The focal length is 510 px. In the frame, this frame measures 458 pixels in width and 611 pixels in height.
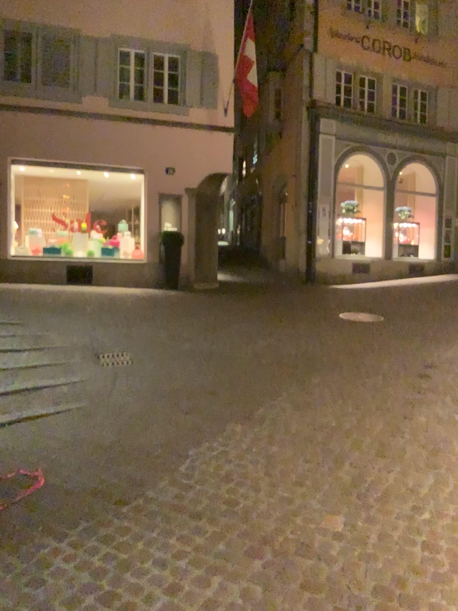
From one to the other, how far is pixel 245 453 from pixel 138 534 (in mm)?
1109

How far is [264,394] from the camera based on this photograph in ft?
15.6

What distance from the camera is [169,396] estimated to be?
4.64 meters

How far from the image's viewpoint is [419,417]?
414 cm

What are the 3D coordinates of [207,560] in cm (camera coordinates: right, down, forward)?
(-10, 125, 244)

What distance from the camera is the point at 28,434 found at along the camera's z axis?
3787mm

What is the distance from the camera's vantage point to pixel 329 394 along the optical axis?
4.74 meters

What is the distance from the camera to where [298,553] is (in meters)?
2.47

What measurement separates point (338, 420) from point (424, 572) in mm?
1843

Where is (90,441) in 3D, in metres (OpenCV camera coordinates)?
(-0.99, 1.03, 3.71)

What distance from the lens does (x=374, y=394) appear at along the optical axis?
4.70 meters

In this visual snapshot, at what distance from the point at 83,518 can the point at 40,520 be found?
0.23 meters

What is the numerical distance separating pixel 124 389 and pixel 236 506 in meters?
2.16

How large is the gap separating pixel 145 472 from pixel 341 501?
1.23 m

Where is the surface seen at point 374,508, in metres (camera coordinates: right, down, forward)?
(0.81, 1.16, 2.85)

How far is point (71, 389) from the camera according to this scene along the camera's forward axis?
474cm

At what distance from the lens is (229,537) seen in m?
2.62
